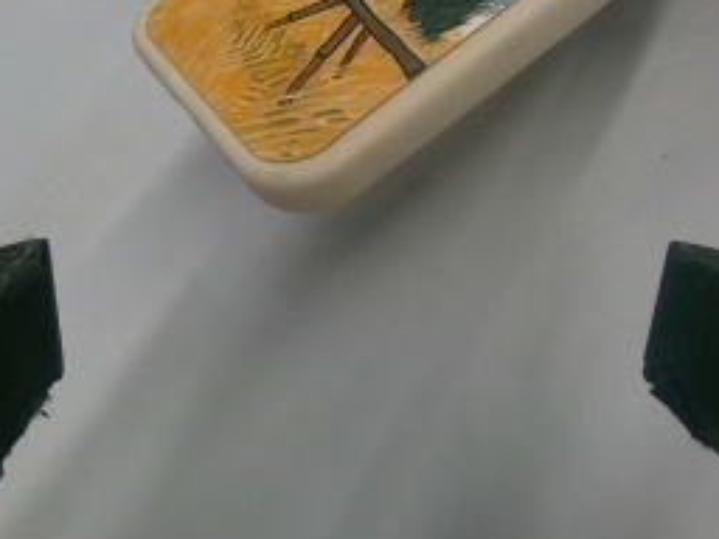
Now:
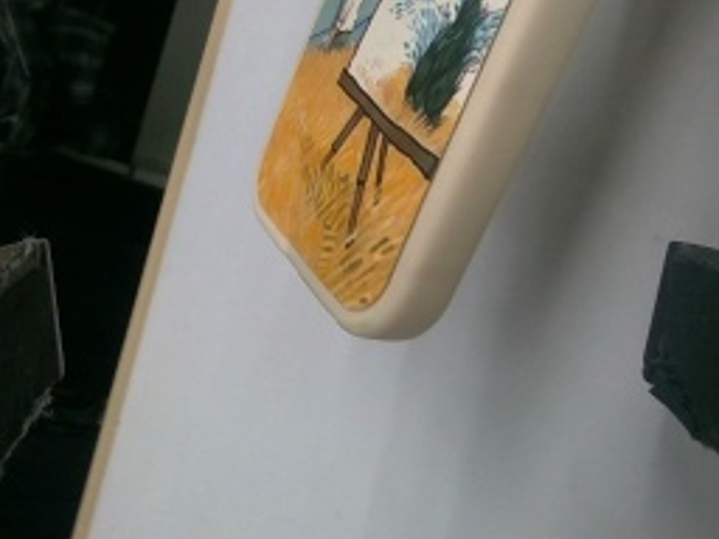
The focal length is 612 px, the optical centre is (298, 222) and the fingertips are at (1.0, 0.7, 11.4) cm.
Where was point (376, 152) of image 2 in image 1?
[350, 37]
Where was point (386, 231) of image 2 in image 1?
[341, 104]
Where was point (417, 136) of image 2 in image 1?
[406, 41]
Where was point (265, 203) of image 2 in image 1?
[156, 35]
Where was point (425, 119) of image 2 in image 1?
[421, 31]
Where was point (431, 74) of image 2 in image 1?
[438, 0]
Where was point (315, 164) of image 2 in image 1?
[257, 22]
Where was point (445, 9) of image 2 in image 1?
out of view
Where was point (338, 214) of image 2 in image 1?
[278, 73]
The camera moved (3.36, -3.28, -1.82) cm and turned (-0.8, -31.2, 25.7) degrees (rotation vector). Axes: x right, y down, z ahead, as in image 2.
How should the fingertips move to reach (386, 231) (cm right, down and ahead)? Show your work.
In image 1: (341, 104)
Lens distortion: small
With the camera's turn undone = (341, 104) rotated by (0.8, 31.2, -25.7) degrees = (640, -20)
Parallax in x = 640 - 386 = 254 px
Pixels from centre = 640 - 298 = 342 px
Depth = (focal length * move right - pixels from centre * move ahead) / parallax = (612 * 3.36 - 342 * (-1.82)) / 254 = (2056.32 - (-622.44)) / 254 = 2678.76 / 254 = 10.5 cm
Right of the camera = (x - centre x) * depth / focal length = (386 - 298) * 10.5 / 612 = 1.5 cm
Down from the camera = (y - centre y) * depth / focal length = (231 - 222) * 10.5 / 612 = 0.2 cm
From the fingertips = (right, down, depth) - fingertips = (1.5, 0.2, 10.5) - (1.0, 0.7, 11.4) = (0.5, -0.5, -0.9) cm
If I closed now, would that point be between the fingertips? yes
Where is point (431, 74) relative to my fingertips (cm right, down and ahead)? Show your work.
In image 1: (438, 0)
Lens distortion: small
With the camera's turn undone = (438, 0) rotated by (0.8, 31.2, -25.7) degrees = (706, -210)
Parallax in y = -210 - 74 = -284 px
Pixels from centre = -210 - 222 = -432 px
Depth = (focal length * move down - pixels from centre * move ahead) / parallax = (612 * (-3.28) - (-432) * (-1.82)) / (-284) = (-2007.36 - 786.24) / (-284) = -2793.6 / (-284) = 9.8 cm
Right of the camera = (x - centre x) * depth / focal length = (431 - 298) * 9.8 / 612 = 2.1 cm
Down from the camera = (y - centre y) * depth / focal length = (74 - 222) * 9.8 / 612 = -2.4 cm
From the fingertips = (right, down, depth) - fingertips = (2.1, -2.4, 9.8) - (1.0, 0.7, 11.4) = (1.1, -3.1, -1.6) cm
If I closed now, would that point be between the fingertips? no
